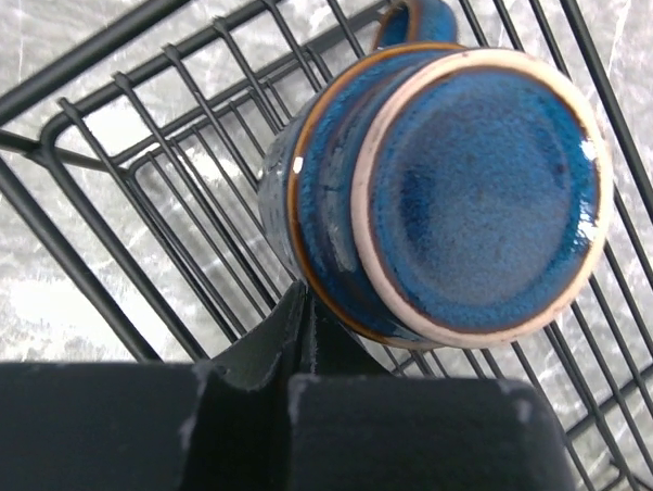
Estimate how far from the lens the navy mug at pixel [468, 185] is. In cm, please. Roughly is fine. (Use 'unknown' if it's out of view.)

9 centimeters

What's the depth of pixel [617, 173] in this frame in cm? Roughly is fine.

34 centimeters

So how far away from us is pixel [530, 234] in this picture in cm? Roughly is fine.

9 centimeters

